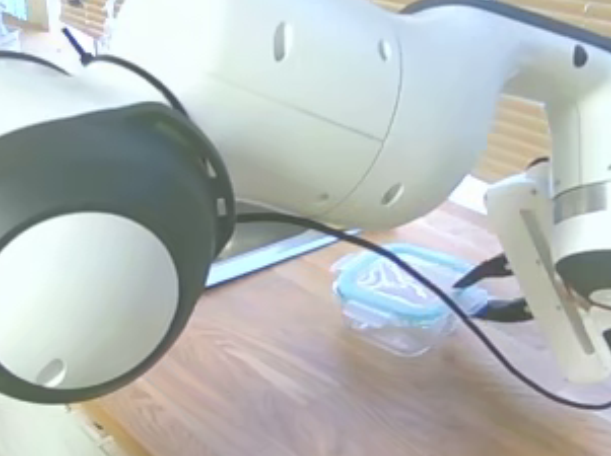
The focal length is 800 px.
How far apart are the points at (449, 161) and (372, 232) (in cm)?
4.8
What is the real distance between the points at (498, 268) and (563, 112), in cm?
23.8
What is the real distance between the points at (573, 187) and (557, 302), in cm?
19.8
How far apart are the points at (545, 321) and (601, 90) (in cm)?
25.9
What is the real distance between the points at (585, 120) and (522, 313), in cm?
26.2
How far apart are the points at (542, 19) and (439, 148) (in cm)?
16.4
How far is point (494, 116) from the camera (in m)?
0.382
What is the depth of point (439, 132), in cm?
35.0
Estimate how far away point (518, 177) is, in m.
0.685
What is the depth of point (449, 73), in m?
0.357
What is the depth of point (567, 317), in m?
0.697
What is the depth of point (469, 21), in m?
0.407
